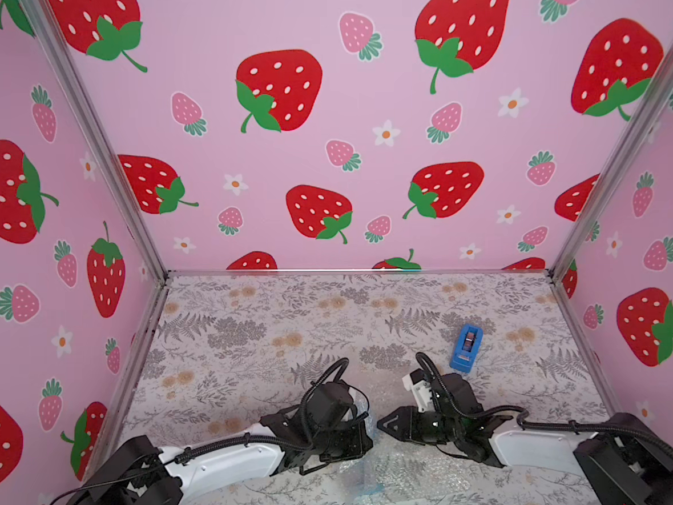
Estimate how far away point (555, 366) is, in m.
1.041
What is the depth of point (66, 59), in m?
0.803
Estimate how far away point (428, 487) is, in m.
0.848
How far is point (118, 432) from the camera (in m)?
0.947
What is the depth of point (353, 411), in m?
0.688
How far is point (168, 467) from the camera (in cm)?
46.6
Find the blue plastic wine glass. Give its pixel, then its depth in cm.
(360, 480), 79.4 cm
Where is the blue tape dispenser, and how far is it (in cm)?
(468, 343), 102.6 cm
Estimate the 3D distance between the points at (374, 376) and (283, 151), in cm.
57.7
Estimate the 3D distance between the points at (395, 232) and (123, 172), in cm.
71.4
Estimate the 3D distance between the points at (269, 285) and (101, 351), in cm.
46.0
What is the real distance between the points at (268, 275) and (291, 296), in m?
0.122
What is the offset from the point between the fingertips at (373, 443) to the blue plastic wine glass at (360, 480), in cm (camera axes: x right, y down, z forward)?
-2.8, 5.7, -4.2
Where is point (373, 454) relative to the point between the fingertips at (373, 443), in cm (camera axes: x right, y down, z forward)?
0.5, 4.1, 5.4
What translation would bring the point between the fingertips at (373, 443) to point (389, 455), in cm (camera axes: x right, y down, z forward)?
3.9, 4.3, 5.5
